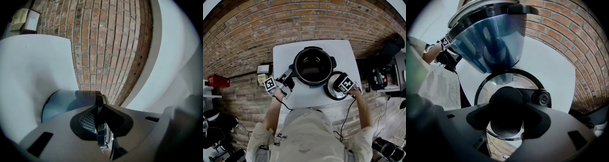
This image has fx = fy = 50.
(1) Depth ordering question: the point at [138, 90] in front of the point at [122, 106] relative to the camera?
Solution: Yes.
(2) Report the depth value at the point at [117, 47].
Solution: About 319 mm.
(3) Is the point at [105, 72] nearer to the point the photo was taken from than the point at [99, 85]?
Solution: Yes.
(4) Find the distance between the point at [102, 80] and the camera.
Solution: About 490 mm.
(5) Estimate the distance that separates the point at [99, 85] and the point at [102, 80].
Solution: About 71 mm.
(6) Depth to the point at [129, 50], please.
Solution: About 331 mm.
(7) For the log: distance between the point at [122, 106] and the point at [105, 72]?
Solution: About 713 mm.
